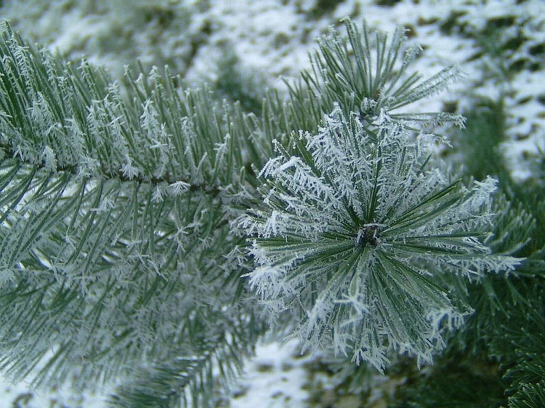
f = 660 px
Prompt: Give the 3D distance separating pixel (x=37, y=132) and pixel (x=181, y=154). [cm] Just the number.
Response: 6.6

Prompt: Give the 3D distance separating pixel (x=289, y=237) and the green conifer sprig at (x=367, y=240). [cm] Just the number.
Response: 3.2

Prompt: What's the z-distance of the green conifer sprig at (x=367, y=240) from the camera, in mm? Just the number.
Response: 268

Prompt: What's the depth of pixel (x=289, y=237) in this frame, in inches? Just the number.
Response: 10.4

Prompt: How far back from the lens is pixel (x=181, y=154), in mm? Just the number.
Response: 314

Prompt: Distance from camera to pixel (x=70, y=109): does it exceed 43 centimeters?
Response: No

